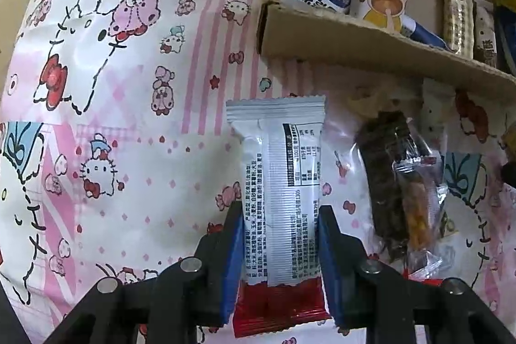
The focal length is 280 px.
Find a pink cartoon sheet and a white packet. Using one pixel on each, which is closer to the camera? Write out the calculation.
Pink cartoon sheet: at (119, 158), depth ~ 14.9 cm
White packet: at (279, 131), depth ~ 11.4 cm
Compare the depths: 11.4 < 14.9
Closer: white packet
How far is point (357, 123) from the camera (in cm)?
17.6
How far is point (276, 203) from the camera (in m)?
0.11
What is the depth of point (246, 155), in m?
0.11
